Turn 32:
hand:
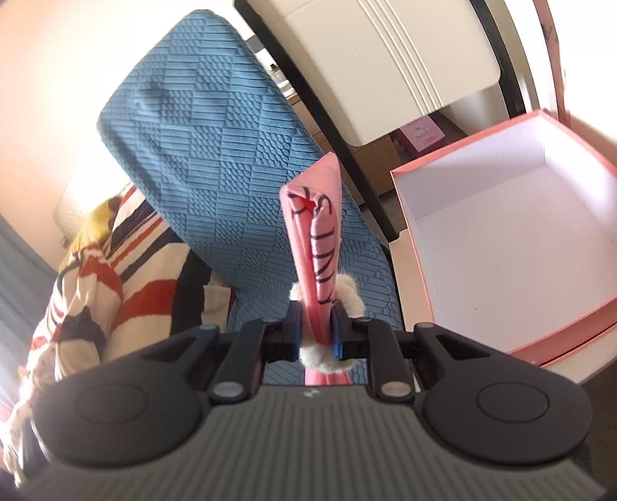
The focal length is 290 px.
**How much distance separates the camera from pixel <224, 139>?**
46.4 centimetres

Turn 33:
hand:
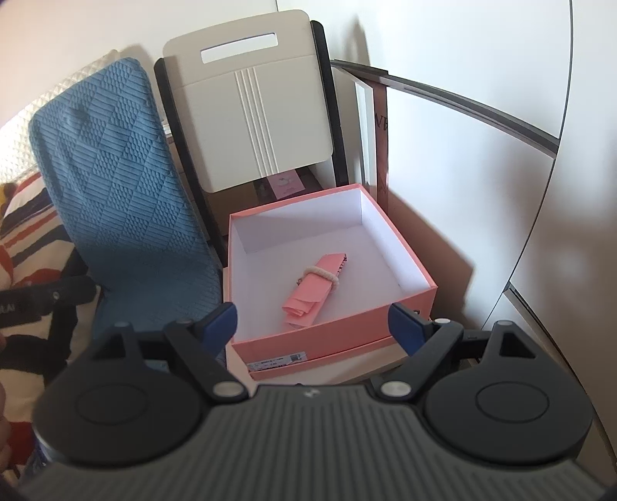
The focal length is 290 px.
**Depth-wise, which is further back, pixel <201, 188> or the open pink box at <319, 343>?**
Pixel <201, 188>

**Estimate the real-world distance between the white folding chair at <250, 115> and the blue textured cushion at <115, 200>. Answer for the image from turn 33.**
37.2 centimetres

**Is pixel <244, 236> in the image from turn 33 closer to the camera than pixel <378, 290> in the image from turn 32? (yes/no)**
No

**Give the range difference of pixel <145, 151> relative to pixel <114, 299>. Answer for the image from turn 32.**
-9.9 centimetres

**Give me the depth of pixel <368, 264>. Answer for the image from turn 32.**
50.9 centimetres

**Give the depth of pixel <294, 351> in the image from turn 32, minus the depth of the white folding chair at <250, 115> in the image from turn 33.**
-50.5 centimetres

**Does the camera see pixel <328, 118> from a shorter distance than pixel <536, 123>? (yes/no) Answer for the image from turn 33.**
No

